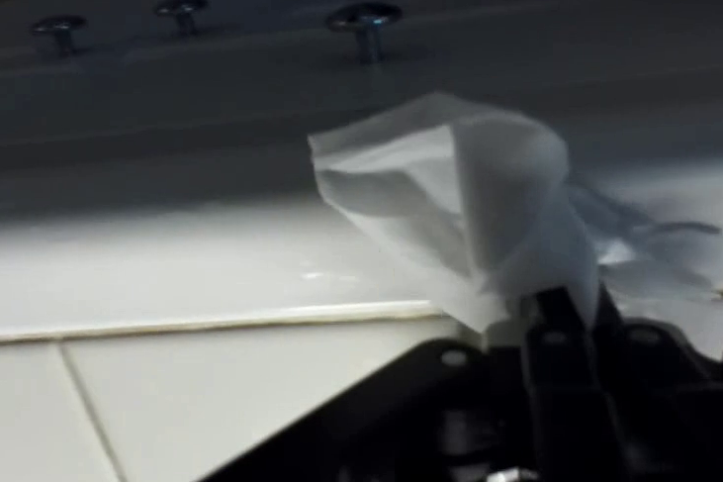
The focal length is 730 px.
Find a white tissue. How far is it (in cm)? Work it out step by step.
Pixel: (441, 171)
Opposite edges: (450, 315), (558, 137)
Span in pixels = sqrt((558 - 450)^2 + (315 - 137)^2) = 208 px
Actual span ≈ 4.5 cm
Distance = focal length * actual span / span in pixels = 730 * 4.5 / 208 = 15.8 cm
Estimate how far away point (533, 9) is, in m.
0.346
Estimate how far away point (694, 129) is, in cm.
15.8
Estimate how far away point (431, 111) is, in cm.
15.1
